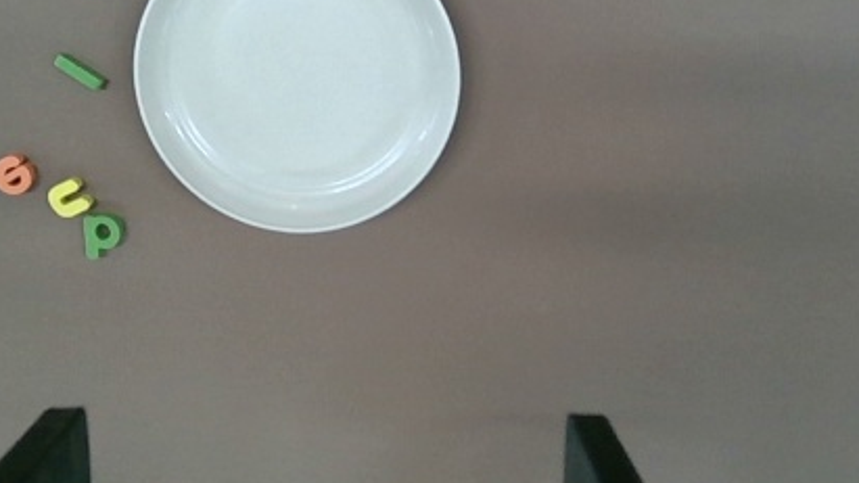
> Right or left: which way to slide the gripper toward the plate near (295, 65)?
left
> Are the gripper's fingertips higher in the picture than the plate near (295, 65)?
no
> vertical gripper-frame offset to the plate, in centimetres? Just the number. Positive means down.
-6.4
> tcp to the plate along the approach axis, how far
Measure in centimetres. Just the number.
35.6
